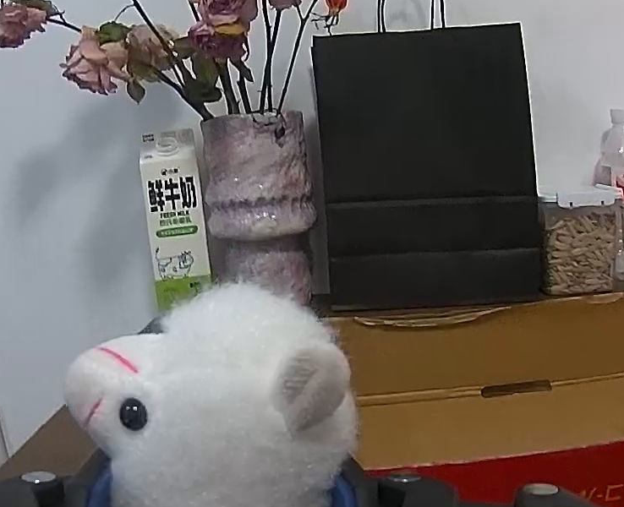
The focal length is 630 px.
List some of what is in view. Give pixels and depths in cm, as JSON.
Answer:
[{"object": "plush alpaca", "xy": [221, 447], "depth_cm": 11.1}, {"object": "black paper bag", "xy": [428, 168], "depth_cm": 72.5}, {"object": "milk carton", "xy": [174, 227], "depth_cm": 77.2}]

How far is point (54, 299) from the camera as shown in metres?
0.910

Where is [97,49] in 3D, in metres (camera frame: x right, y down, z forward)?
(-0.219, -0.219, 0.615)

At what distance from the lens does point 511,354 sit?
469 mm

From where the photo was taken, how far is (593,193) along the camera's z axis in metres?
0.725

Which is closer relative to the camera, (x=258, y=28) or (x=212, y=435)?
(x=212, y=435)

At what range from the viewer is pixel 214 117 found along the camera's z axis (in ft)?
2.396

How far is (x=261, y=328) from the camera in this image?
0.121 metres

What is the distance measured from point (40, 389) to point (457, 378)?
73.3 cm

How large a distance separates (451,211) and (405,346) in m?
0.301

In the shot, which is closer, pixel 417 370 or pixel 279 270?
pixel 417 370

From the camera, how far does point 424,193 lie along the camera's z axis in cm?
72.8

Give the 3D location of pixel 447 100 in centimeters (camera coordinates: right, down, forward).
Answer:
(16.0, -17.7, 71.0)

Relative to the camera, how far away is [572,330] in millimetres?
466

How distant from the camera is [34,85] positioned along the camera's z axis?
0.855 m

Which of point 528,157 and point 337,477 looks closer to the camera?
point 337,477

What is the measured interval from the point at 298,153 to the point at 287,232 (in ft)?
0.314

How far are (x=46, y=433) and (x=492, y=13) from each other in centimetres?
73.2
